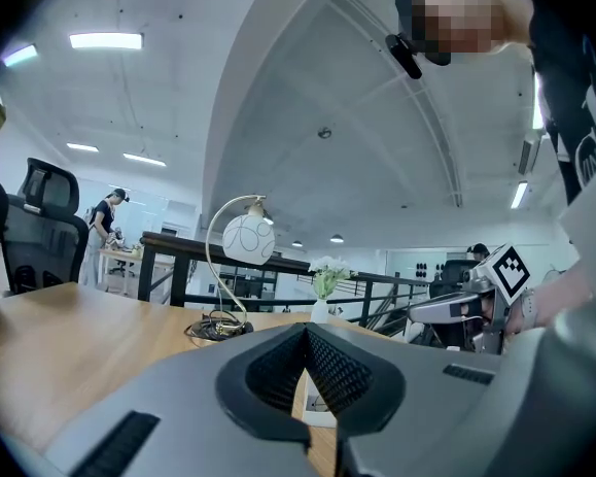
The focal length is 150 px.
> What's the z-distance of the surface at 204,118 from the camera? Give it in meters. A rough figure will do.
2.6 meters
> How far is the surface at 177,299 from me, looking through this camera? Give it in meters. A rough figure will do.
0.5 meters
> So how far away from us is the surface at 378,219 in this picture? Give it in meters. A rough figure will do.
5.1 meters
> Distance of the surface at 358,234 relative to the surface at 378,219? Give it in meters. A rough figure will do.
1.3 meters
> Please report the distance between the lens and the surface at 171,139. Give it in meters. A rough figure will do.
3.0 meters
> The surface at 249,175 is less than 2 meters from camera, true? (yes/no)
no
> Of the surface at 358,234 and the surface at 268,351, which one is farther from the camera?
the surface at 358,234
